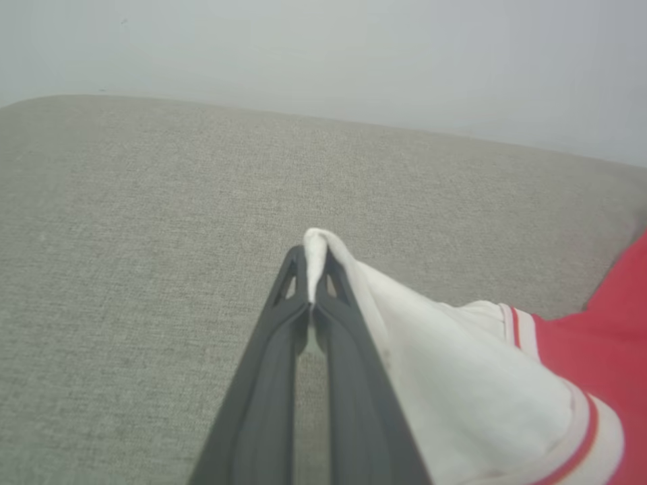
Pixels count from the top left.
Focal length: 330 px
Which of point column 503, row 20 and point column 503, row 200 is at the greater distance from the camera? point column 503, row 20
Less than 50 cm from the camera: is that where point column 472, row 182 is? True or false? true
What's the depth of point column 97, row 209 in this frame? 21.8 cm
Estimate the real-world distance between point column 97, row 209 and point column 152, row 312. 9.9 cm
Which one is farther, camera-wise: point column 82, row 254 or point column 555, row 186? point column 555, row 186
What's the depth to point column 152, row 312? 17.1 cm
